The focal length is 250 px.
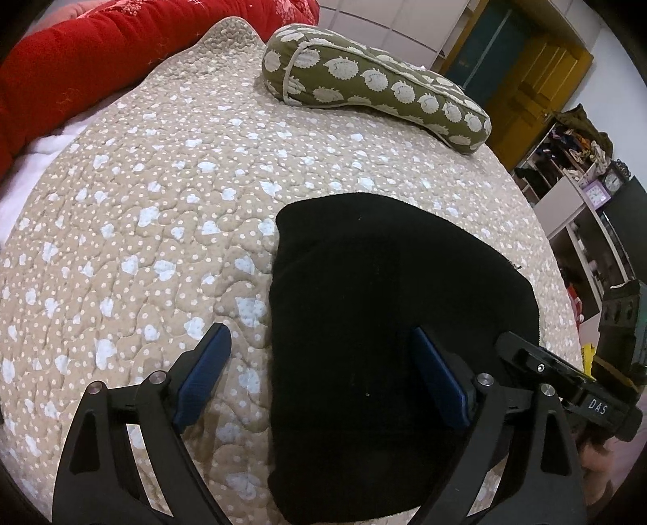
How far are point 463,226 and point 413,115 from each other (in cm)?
20.8

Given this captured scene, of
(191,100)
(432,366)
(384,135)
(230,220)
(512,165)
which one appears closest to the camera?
(432,366)

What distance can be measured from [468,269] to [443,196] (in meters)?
0.16

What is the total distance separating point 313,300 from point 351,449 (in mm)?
71

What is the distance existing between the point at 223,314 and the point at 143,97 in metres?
0.32

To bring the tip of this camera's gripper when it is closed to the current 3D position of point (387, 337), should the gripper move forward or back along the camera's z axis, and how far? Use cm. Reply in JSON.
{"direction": "back", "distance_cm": 2.2}

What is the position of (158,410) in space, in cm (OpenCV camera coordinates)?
(-4.9, 4.4, 5.4)

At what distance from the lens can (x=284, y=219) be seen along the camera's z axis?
15.7 centimetres

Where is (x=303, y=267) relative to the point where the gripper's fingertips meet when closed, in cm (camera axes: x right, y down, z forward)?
(-0.9, -3.3, 0.0)

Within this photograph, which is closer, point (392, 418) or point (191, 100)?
point (392, 418)

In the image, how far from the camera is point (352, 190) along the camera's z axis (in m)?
0.21

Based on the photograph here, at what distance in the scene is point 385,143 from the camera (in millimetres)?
289

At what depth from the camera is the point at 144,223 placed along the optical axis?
0.451ft

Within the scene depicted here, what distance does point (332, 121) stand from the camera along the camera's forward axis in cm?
28.4

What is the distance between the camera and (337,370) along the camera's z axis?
0.10m

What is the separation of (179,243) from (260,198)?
0.07m

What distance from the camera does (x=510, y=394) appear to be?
61 mm

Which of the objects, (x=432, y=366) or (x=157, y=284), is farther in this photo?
(x=157, y=284)

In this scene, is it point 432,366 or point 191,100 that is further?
point 191,100

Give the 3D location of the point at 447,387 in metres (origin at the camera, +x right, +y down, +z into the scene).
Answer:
(0.046, 0.044, 0.073)

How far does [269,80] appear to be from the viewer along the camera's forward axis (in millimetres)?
272

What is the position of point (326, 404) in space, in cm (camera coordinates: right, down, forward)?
(0.3, 6.0, 9.6)

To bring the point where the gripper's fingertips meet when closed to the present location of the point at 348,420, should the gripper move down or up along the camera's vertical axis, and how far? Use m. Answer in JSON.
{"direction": "down", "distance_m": 0.031}

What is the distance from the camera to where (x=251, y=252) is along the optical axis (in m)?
0.15

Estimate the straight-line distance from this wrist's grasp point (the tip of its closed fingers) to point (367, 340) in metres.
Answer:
0.03

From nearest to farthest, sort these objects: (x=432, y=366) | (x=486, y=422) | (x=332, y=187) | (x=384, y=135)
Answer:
1. (x=486, y=422)
2. (x=432, y=366)
3. (x=332, y=187)
4. (x=384, y=135)

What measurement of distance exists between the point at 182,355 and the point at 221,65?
0.47 meters
